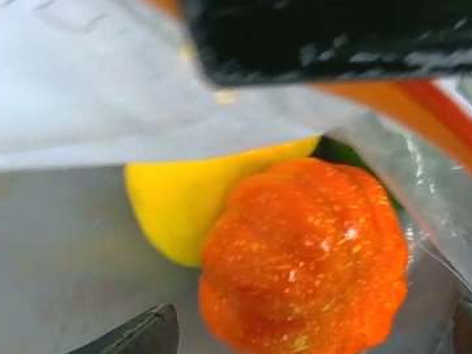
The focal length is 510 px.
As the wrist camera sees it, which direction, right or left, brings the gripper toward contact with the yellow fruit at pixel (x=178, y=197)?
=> left
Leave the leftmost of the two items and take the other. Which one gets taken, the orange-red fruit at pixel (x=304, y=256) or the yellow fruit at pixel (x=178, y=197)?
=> the orange-red fruit
